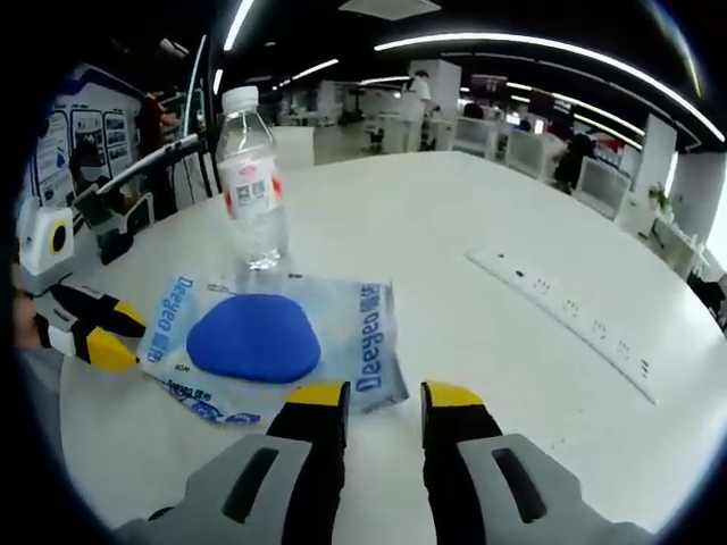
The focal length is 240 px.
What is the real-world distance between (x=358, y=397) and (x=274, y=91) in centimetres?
601.5

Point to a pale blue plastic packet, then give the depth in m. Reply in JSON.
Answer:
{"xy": [375, 329], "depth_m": 0.153}

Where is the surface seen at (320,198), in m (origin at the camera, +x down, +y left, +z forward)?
(-0.129, 0.096, 0.374)

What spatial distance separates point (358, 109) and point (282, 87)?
1860 mm

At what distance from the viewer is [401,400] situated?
0.113 m

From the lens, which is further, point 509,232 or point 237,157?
point 509,232

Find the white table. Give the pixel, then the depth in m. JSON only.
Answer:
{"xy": [454, 217], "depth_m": 0.330}

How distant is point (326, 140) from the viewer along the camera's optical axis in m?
4.315

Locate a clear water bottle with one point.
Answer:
(252, 182)

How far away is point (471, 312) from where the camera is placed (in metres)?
0.192

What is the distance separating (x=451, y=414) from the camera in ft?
0.231

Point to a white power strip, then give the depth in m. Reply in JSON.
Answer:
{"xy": [568, 307], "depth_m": 0.195}

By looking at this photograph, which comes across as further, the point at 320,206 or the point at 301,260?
the point at 320,206

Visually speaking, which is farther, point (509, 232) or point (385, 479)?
point (509, 232)

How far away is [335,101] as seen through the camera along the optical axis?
4.264 m

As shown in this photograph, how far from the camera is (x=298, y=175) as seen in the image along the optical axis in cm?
48.1

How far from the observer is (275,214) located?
7.88 inches

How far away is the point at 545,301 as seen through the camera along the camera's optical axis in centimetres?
20.2

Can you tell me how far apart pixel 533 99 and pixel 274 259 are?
3.336 meters

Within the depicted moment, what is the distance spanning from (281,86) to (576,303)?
602.8 centimetres

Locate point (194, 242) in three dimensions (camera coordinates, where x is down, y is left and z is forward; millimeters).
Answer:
(-49, 268, 271)
